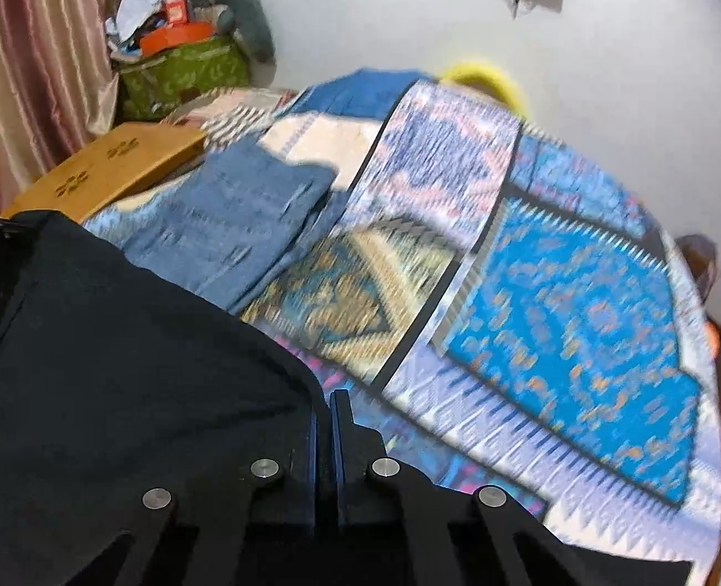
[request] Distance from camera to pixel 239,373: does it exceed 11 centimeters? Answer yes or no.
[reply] Yes
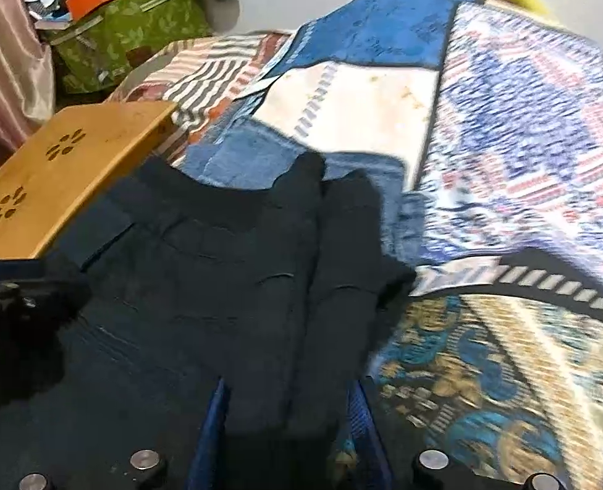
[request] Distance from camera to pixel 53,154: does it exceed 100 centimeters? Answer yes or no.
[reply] No
